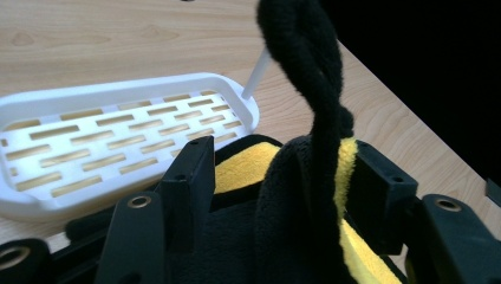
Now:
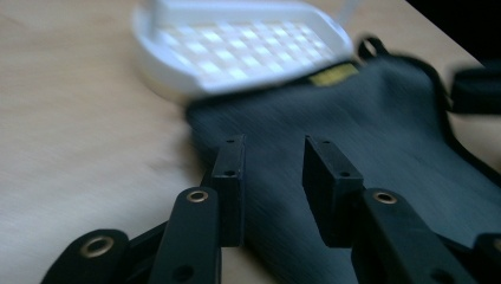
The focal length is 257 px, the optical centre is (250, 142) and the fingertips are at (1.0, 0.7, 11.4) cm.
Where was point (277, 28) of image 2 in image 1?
[181, 105]
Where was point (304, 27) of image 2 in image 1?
[217, 99]
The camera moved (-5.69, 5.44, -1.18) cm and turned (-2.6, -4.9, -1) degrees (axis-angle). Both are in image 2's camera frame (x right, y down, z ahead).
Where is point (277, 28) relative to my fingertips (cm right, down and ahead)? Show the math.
Match in image 1: (181, 105)
Lens distortion: small
Without the rotation = (181, 105) rotated by (2.6, 4.9, 1) degrees = (204, 93)
Parallax in x = 204 - 277 = -73 px
Pixels from centre = 204 - 250 = -46 px
Depth = (focal length * move right - pixels from centre * move ahead) / parallax = (257 * (-5.69) - (-46) * (-1.18)) / (-73) = (-1462.33 - 54.28) / (-73) = -1516.61 / (-73) = 20.8 cm
Right of the camera = (x - centre x) * depth / focal length = (277 - 250) * 20.8 / 257 = 2.2 cm
Down from the camera = (y - centre y) * depth / focal length = (28 - 142) * 20.8 / 257 = -9.2 cm
Offset = (right, down, depth) - fingertips = (2.2, -9.2, 20.8) - (1.0, 0.7, 11.4) = (1.2, -9.9, 9.4) cm
Between the fingers? no
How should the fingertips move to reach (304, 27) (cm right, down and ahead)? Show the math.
Match in image 1: (217, 99)
Lens distortion: small
Without the rotation = (217, 99) rotated by (2.6, 4.9, 1) degrees = (240, 87)
Parallax in x = 240 - 304 = -64 px
Pixels from centre = 240 - 250 = -10 px
Depth = (focal length * move right - pixels from centre * move ahead) / parallax = (257 * (-5.69) - (-10) * (-1.18)) / (-64) = (-1462.33 - 11.8) / (-64) = -1474.13 / (-64) = 23.0 cm
Right of the camera = (x - centre x) * depth / focal length = (304 - 250) * 23.0 / 257 = 4.8 cm
Down from the camera = (y - centre y) * depth / focal length = (27 - 142) * 23.0 / 257 = -10.3 cm
Offset = (right, down, depth) - fingertips = (4.8, -10.3, 23.0) - (1.0, 0.7, 11.4) = (3.8, -11.0, 11.6) cm
Between the fingers? no
